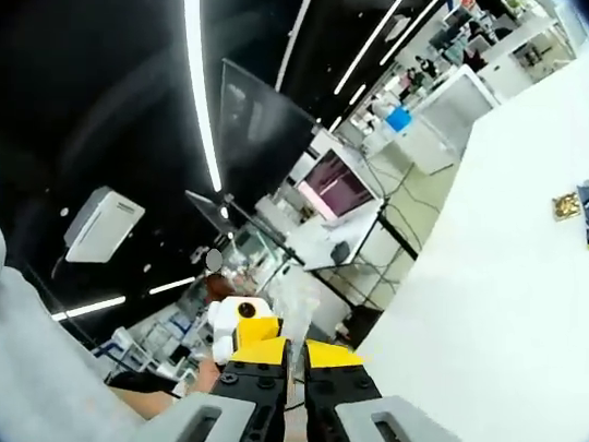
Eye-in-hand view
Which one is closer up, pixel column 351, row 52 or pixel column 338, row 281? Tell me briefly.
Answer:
Pixel column 338, row 281.
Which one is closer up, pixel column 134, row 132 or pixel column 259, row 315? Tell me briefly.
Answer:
Pixel column 259, row 315.
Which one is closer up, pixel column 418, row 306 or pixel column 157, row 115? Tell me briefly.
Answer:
Pixel column 418, row 306.
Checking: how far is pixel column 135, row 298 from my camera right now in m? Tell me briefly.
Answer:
Roughly 3.88 m.
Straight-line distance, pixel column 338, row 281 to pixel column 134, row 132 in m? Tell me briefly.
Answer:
They're about 2.69 m apart.
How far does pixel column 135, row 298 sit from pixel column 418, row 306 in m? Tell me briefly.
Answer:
The distance is about 5.24 m.
